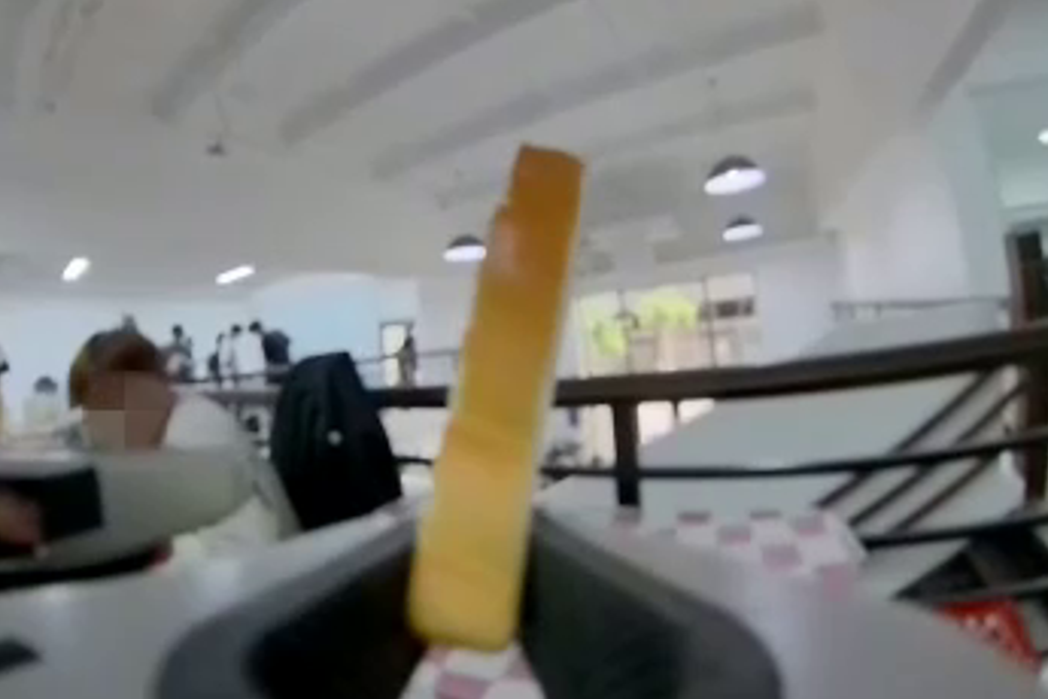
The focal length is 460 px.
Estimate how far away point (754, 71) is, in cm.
357.0
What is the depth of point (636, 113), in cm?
440.7
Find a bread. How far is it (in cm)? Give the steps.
Location: (505, 357)
Endpoints: (453, 392), (549, 406)
Apparent size = √((549 - 453)² + (406 - 392)²) = 97 px
Actual size ≈ 2.1 cm
Distance = focal length × actual size / apparent size = 460 × 2.1 / 97 = 10.0 cm
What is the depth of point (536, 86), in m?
4.14
